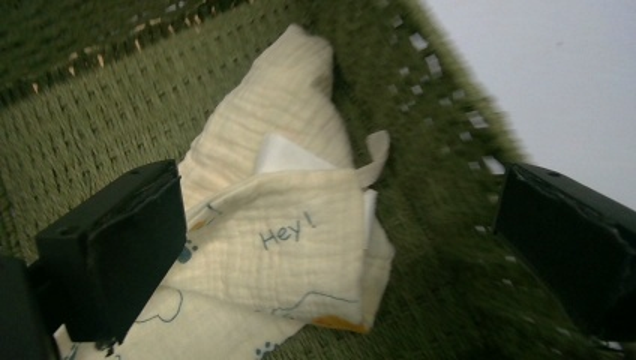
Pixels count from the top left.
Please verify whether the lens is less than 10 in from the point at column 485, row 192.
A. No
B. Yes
B. Yes
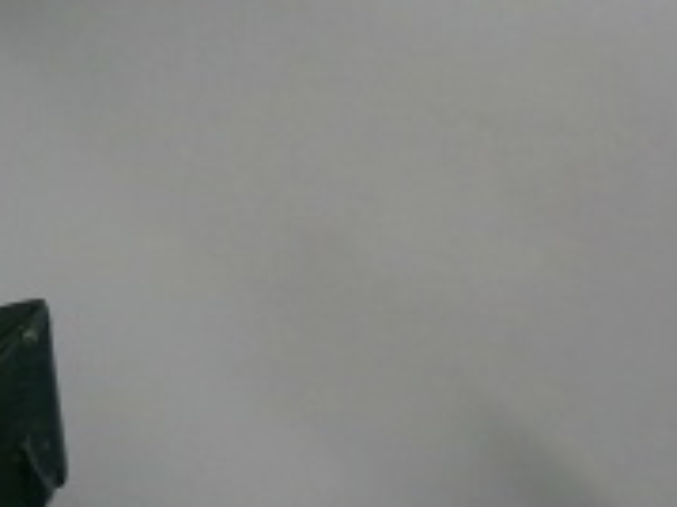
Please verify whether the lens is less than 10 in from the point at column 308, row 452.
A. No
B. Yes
B. Yes
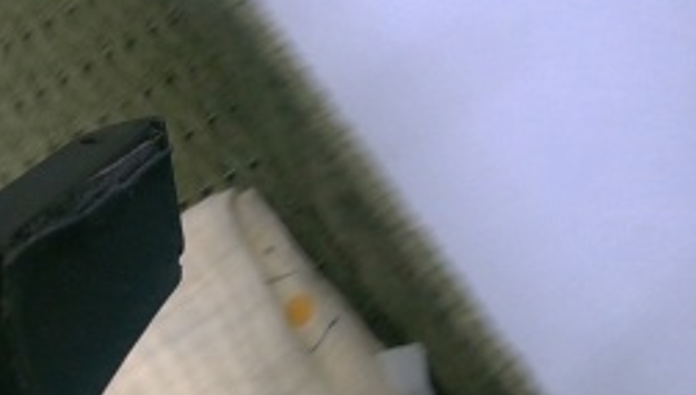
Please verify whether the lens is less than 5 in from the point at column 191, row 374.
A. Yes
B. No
B. No
